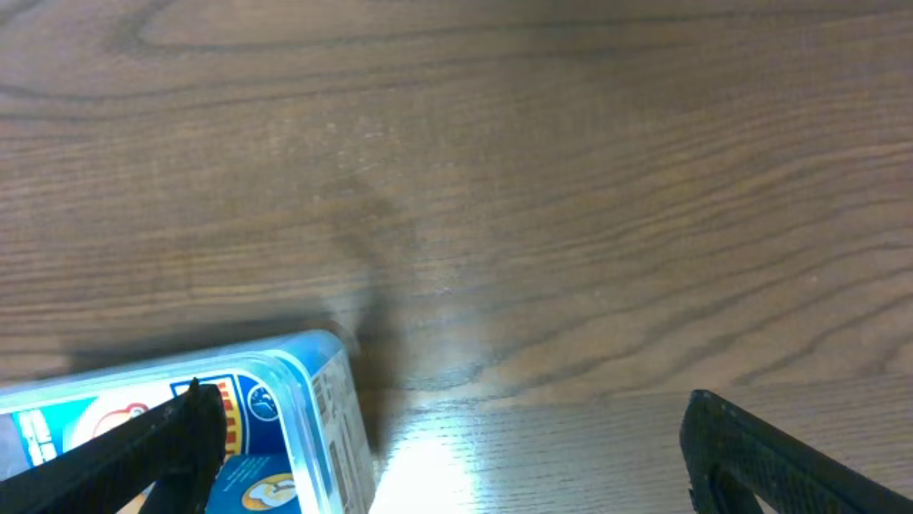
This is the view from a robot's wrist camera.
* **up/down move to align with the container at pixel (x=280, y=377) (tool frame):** down by 5.1 cm
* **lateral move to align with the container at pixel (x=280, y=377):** left by 7.0 cm
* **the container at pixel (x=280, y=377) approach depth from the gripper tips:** 7.6 cm
